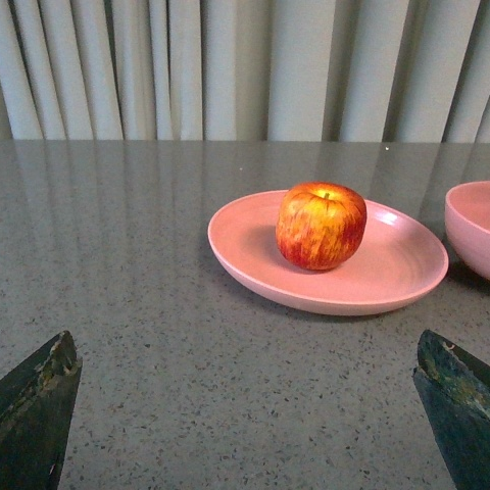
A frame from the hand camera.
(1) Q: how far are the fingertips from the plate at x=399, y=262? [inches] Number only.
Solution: 11.5
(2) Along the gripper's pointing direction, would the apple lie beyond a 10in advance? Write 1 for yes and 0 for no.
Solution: 0
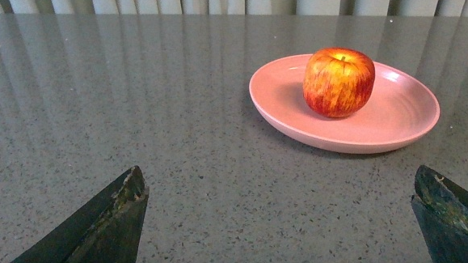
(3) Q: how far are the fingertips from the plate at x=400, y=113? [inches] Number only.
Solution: 11.5
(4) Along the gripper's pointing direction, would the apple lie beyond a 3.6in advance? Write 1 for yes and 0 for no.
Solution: 1
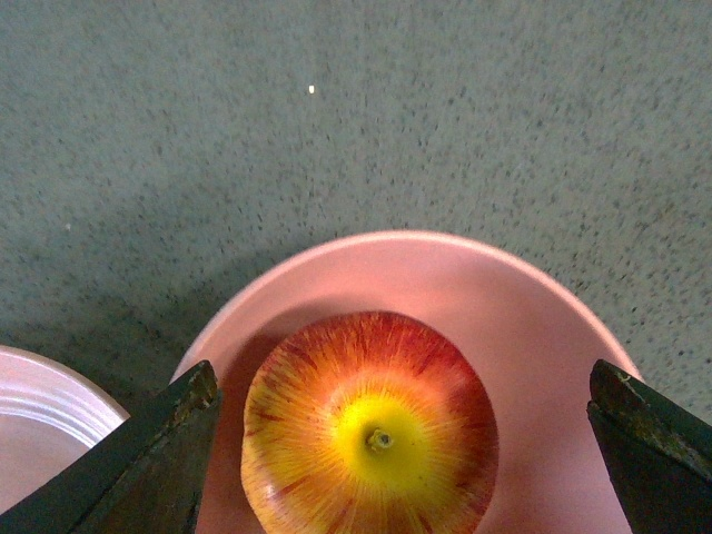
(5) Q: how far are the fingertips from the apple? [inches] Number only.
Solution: 0.7
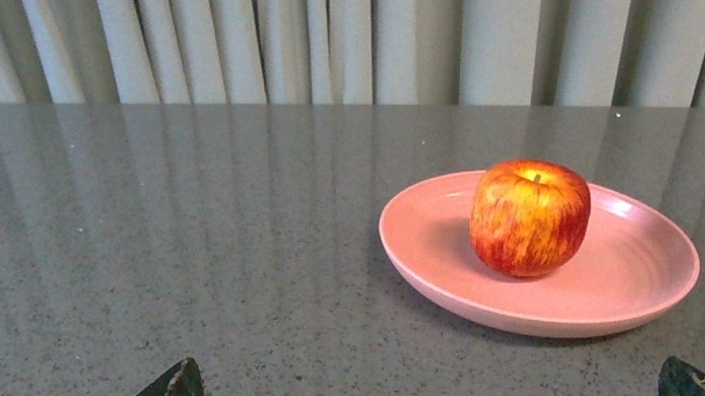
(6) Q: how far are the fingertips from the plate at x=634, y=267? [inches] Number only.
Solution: 11.6
